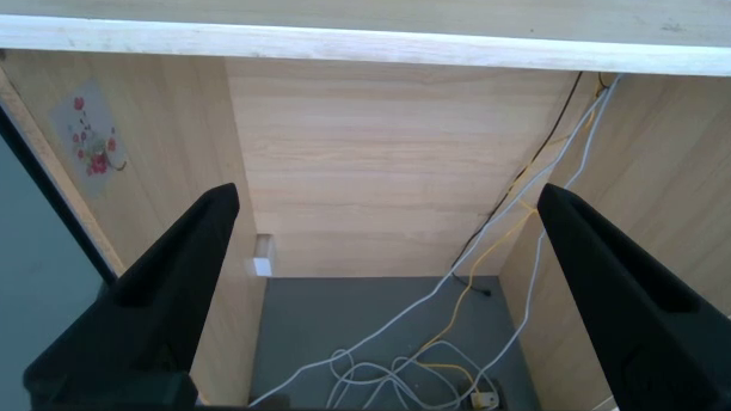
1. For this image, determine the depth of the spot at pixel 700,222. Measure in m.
Seen from the camera, the spot at pixel 700,222 lies at a depth of 0.587 metres.
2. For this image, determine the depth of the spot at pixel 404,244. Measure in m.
Seen from the camera, the spot at pixel 404,244 lies at a depth of 1.081 metres.
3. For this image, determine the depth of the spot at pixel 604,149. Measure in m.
Seen from the camera, the spot at pixel 604,149 lies at a depth of 0.767 metres.
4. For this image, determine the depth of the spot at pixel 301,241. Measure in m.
Seen from the camera, the spot at pixel 301,241 lies at a depth of 1.043 metres.
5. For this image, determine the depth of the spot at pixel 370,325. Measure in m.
Seen from the camera, the spot at pixel 370,325 lies at a depth of 1.075 metres.
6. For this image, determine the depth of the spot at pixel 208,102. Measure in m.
Seen from the camera, the spot at pixel 208,102 lies at a depth of 0.601 metres.
